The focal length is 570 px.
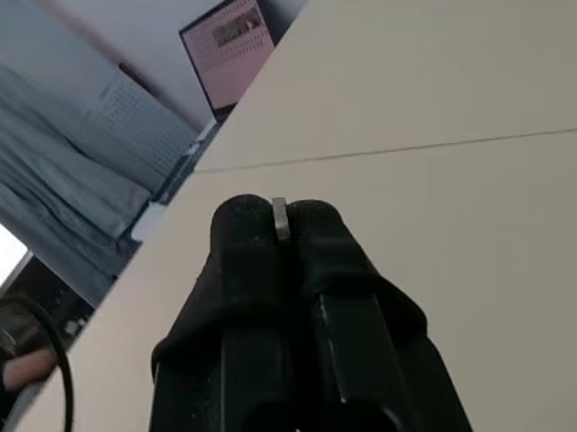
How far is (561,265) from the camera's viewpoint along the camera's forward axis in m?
0.278

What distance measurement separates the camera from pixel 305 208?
0.094 meters

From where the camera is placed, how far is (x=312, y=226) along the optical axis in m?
0.087

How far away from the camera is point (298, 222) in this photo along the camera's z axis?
90mm

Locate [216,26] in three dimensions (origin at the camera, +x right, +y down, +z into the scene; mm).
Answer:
(-150, -401, 1155)

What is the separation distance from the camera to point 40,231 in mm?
1439

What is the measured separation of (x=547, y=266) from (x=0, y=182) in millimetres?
1408

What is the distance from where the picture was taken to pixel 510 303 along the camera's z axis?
0.284m

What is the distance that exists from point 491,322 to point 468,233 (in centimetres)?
6.0

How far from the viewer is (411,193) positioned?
387mm

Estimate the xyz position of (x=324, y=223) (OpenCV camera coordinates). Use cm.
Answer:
(0.5, 0.1, 8.8)

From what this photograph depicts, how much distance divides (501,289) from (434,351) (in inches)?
9.43

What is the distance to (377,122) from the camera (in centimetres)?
47.9

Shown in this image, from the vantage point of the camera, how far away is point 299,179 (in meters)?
0.517

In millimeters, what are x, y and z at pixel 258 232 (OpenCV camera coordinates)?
(-5, 2, 86)
